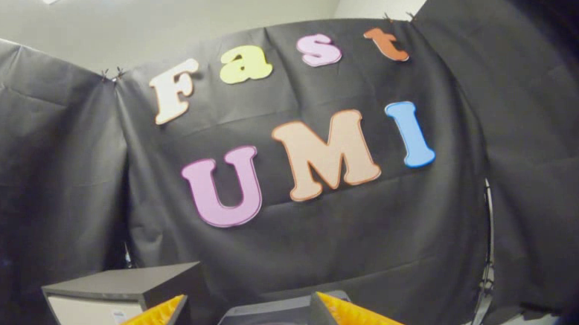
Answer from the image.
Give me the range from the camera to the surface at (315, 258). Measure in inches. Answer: around 26.1 in
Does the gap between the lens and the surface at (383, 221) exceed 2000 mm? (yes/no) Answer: no
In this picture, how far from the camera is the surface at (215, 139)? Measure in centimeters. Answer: around 78.0 cm
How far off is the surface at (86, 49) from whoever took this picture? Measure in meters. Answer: around 0.938 m
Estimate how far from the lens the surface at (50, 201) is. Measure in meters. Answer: around 0.471 m
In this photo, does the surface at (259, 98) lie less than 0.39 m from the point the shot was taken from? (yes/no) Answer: no
